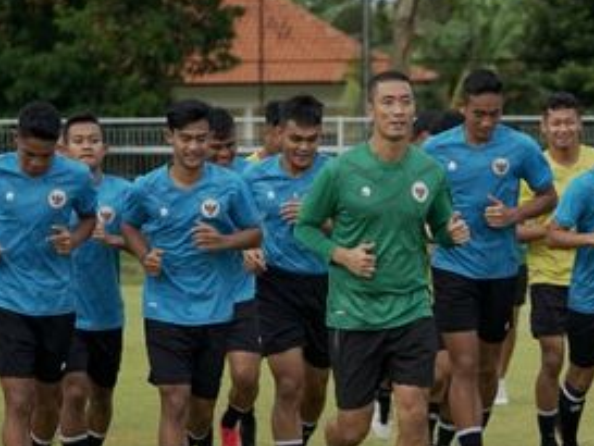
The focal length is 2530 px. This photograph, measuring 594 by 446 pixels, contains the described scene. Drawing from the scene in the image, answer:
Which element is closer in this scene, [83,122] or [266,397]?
[83,122]

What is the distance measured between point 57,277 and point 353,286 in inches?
61.8

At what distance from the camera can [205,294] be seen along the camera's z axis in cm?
1250

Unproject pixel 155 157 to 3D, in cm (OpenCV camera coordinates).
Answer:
(-222, -103, 3986)

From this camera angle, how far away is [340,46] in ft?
167

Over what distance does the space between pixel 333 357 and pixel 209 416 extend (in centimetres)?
265

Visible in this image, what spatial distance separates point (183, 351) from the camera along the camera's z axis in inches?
489

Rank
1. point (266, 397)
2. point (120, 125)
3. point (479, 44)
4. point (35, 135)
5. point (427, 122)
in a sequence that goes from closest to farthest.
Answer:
point (35, 135), point (427, 122), point (266, 397), point (120, 125), point (479, 44)

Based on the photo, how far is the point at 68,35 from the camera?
152 feet

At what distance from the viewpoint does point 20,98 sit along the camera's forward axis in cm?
4594

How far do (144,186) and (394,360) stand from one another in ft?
5.69

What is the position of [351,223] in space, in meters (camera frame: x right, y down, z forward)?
(0.25, 0.00, 11.61)

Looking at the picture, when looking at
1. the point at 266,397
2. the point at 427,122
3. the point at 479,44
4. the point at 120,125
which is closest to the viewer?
the point at 427,122

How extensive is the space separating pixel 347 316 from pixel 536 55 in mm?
37164

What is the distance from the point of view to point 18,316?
12.3m

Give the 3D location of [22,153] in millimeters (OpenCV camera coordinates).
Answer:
(-1338, -340, 12393)

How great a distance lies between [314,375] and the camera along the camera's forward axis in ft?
48.8

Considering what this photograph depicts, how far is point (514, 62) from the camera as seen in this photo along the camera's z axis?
4855 centimetres

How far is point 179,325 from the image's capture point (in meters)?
12.5

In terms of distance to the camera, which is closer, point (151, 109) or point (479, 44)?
point (151, 109)

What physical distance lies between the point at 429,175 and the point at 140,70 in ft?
116

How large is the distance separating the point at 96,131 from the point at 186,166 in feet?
4.82
